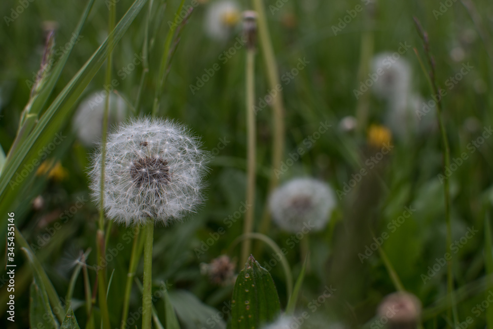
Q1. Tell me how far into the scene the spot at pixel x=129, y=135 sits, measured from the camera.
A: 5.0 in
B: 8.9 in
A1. B

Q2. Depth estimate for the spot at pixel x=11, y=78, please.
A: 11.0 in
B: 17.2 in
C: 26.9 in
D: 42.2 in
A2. B

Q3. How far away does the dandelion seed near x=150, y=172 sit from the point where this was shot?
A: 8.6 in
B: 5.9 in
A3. A

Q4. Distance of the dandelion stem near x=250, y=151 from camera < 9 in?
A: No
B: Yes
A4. A

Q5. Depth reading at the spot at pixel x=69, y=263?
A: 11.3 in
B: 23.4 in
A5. A

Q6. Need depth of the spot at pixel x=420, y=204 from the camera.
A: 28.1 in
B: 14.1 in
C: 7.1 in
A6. B

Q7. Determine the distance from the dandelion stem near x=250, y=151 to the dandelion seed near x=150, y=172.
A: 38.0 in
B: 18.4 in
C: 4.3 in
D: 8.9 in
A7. C

